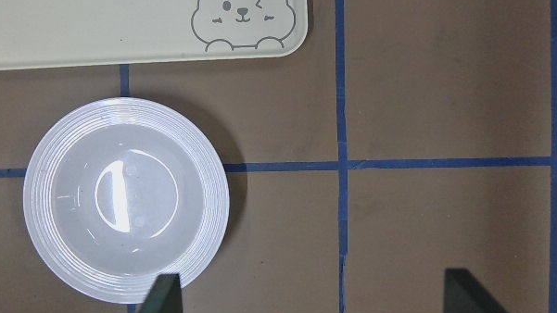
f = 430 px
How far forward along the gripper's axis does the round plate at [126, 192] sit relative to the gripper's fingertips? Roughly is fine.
Approx. 32 centimeters
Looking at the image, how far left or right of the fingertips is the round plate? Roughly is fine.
18 centimeters to the left
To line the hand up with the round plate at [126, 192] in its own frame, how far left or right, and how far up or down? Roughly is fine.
18 centimeters to the left and 5 centimeters down
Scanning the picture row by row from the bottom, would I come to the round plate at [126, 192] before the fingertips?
No
